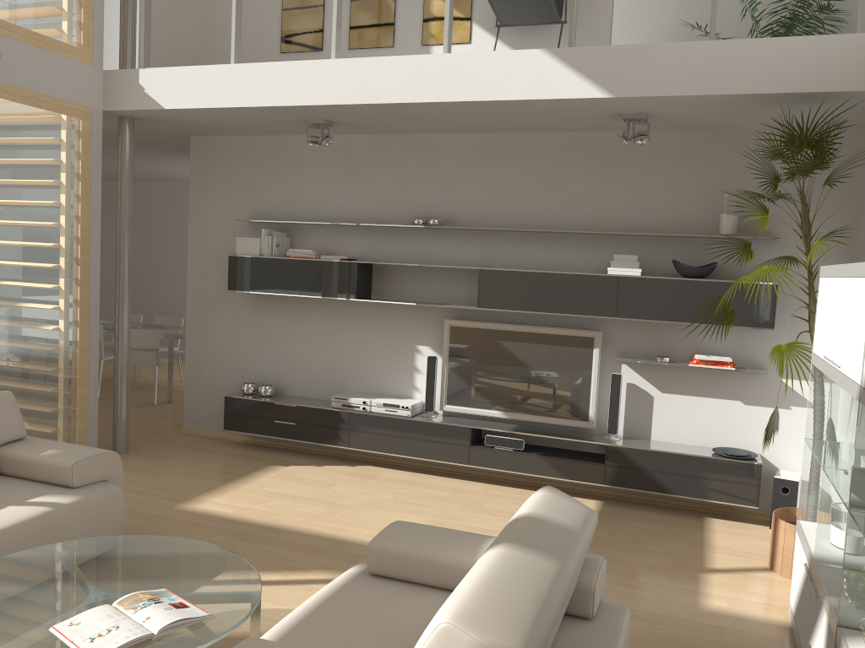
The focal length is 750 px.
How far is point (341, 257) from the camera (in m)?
6.11
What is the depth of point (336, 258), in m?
6.12
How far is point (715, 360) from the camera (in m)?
5.21
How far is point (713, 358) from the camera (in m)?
5.20
